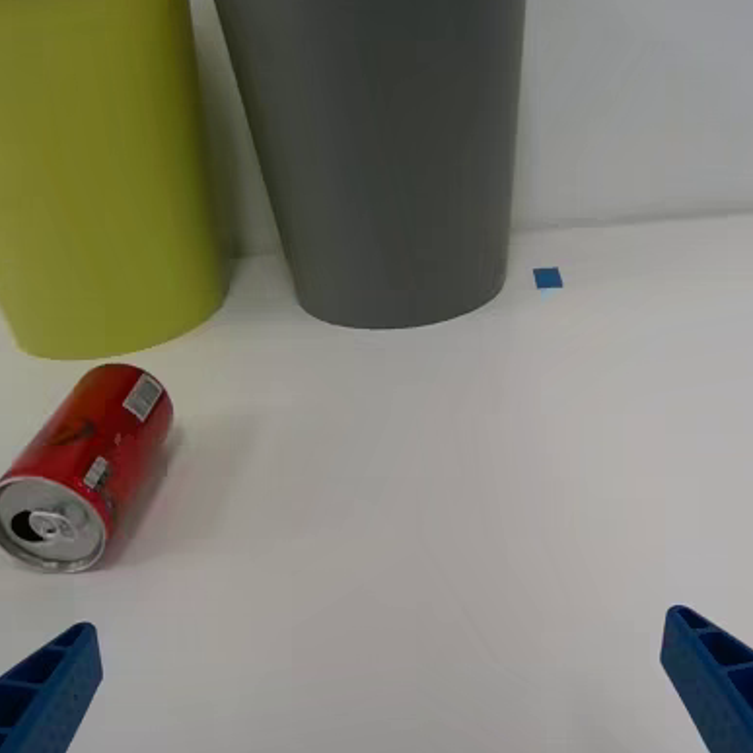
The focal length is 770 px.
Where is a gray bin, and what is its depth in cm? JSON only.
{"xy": [384, 113], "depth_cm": 43.1}
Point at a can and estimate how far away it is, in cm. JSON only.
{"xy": [72, 489], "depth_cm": 31.3}
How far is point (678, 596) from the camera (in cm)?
29.1
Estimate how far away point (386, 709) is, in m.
0.261
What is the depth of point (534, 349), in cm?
47.1
